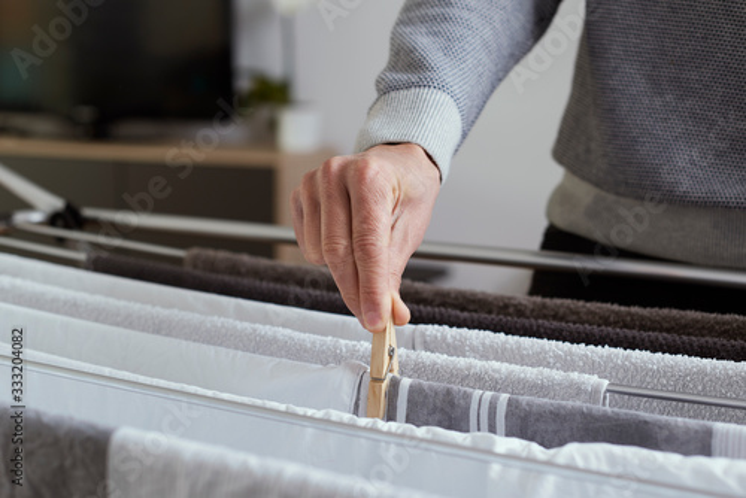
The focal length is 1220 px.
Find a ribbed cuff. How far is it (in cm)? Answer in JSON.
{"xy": [415, 124], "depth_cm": 87.9}
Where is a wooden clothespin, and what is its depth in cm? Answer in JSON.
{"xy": [382, 369], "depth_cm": 72.3}
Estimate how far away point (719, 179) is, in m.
0.996
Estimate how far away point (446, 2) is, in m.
0.962
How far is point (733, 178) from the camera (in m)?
0.996
